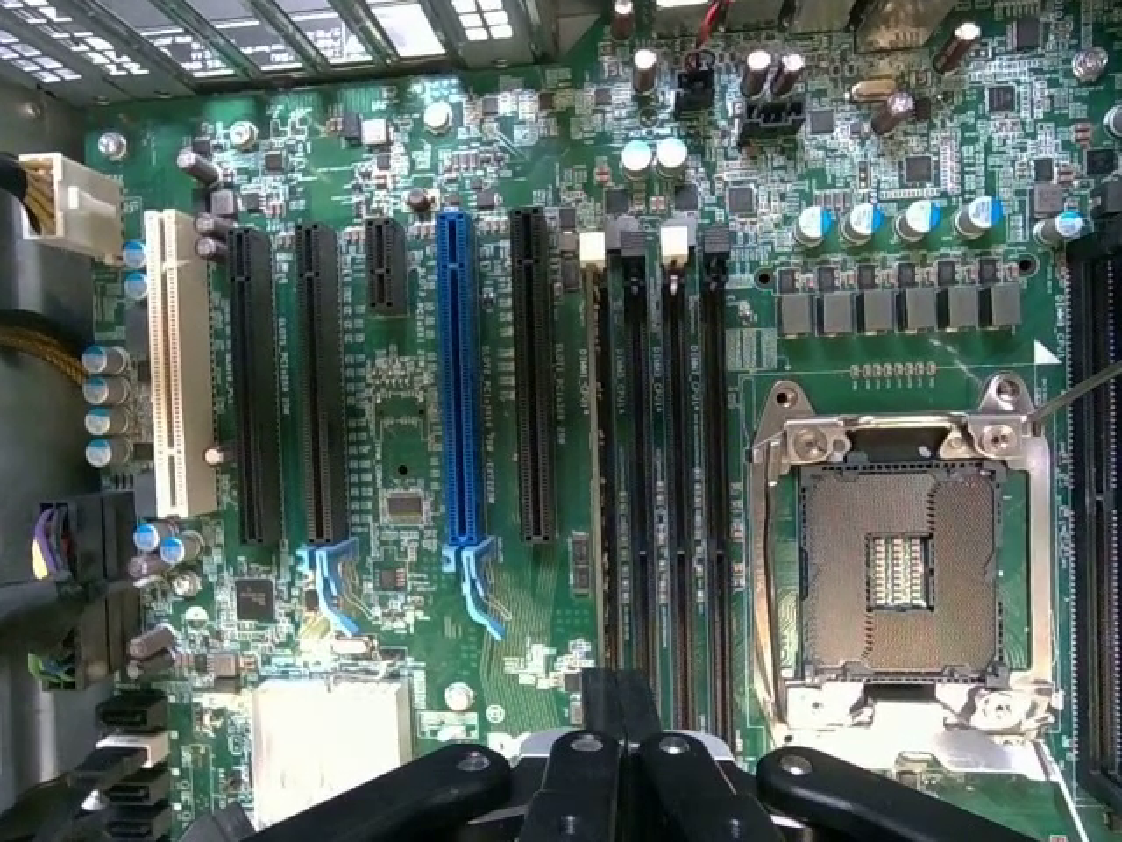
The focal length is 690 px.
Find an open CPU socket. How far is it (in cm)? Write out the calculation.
Pixel: (903, 562)
Edge pixels: (898, 414), (901, 768)
Size in pixels = sqrt((901 - 898)^2 + (768 - 414)^2) = 354 px
Real size: about 9.3 cm
Depth = focal length * real size / size in pixels = 690 * 9.3 / 354 = 18.1 cm
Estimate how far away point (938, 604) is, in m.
0.182
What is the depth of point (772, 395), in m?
0.185
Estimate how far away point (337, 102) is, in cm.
19.9
